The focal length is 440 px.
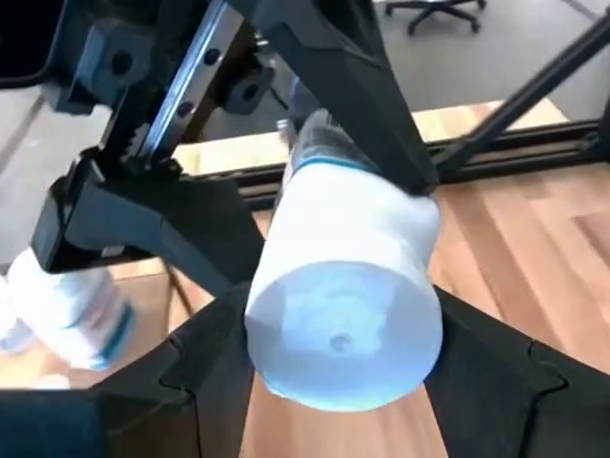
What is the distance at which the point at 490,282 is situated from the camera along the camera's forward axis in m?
0.473

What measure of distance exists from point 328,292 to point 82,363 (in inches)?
10.21

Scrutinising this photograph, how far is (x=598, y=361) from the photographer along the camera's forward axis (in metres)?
0.400

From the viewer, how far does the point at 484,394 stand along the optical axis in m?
0.072

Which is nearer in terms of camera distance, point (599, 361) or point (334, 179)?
point (334, 179)

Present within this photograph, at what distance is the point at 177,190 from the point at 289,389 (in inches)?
3.80

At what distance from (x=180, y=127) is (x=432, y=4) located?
323.5 centimetres

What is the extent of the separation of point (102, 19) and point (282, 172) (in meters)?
0.485

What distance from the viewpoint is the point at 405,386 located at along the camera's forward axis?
0.296 ft

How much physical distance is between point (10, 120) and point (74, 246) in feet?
9.988

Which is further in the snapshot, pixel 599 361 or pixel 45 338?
pixel 599 361

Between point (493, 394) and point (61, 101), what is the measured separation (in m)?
0.155

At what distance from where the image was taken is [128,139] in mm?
163

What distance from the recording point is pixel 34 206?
203.0cm

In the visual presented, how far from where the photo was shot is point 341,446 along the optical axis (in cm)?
37.6

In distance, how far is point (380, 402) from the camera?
92 mm

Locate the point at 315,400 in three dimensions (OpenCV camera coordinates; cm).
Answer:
(0.2, 3.6, 9.3)

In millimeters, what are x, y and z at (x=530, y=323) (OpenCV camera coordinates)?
(223, 94, 435)

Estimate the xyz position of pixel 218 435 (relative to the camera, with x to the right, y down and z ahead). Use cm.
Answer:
(-1.4, 3.3, 7.0)

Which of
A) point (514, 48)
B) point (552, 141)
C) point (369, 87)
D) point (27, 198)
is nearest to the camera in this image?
point (369, 87)

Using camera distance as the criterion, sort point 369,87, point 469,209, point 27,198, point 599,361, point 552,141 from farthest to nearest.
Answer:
point 27,198 → point 552,141 → point 469,209 → point 599,361 → point 369,87

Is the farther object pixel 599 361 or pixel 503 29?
pixel 503 29

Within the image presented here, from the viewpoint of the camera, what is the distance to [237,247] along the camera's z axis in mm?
155
